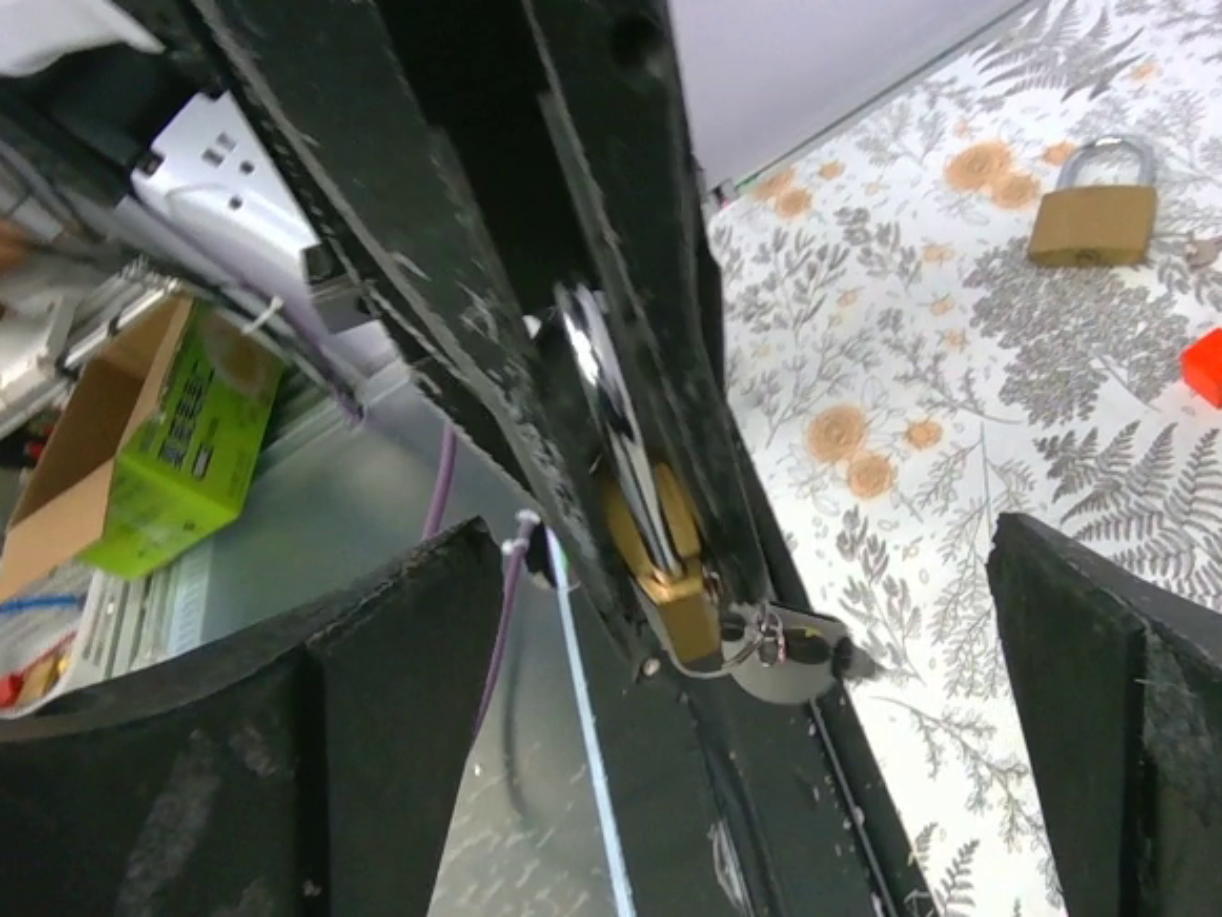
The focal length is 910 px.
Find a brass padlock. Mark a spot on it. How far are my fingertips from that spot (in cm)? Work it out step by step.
Where the fingertips would meet: pixel (744, 534), depth ≈ 14.9 cm
Brass padlock: pixel (1096, 217), depth ≈ 53.2 cm
Ahead = object depth − fingertip depth = 53.2 − 14.9 = 38.3 cm
Right of the fingertips ≈ 20.5 cm
Down from the fingertips ≈ -13.9 cm
Total distance = √(ahead² + right² + down²) = √(38.3² + 20.5² + (-13.9)²) = 45.6 cm
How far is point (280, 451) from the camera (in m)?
0.832
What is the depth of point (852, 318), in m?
0.600
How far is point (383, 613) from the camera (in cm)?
10.3
